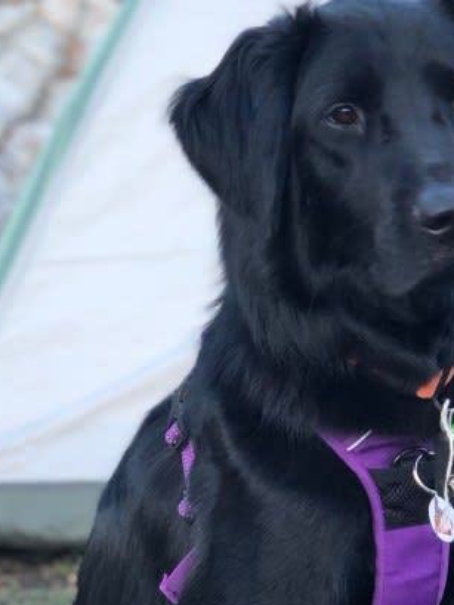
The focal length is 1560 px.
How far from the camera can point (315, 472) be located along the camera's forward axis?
2179 mm

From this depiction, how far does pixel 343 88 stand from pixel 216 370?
46cm

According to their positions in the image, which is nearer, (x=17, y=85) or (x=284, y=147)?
(x=284, y=147)

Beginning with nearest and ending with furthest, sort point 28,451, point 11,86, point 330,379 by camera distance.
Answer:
point 330,379, point 28,451, point 11,86

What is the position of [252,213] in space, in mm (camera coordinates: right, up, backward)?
(38, 130, -2309)

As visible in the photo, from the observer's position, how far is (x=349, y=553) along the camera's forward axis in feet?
6.99

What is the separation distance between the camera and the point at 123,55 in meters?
4.98

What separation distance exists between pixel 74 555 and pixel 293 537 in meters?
2.78

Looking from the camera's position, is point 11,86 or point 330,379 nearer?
point 330,379

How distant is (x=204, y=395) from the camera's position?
237 cm

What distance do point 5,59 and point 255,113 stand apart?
565 cm

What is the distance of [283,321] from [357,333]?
110 mm

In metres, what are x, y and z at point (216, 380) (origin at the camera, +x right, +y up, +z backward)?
(-0.02, -0.12, -2.35)

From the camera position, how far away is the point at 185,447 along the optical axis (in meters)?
2.40

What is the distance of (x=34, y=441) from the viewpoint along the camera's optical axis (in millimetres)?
4686

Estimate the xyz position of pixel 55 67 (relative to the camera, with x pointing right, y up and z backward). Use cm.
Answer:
(-84, 115, -788)

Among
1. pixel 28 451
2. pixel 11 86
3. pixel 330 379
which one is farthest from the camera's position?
pixel 11 86

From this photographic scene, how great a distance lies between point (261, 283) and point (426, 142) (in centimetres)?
32

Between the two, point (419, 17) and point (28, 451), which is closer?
point (419, 17)

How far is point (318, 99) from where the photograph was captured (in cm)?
228

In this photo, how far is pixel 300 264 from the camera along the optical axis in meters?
2.29

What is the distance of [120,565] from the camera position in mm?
2445

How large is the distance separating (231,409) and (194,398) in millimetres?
121
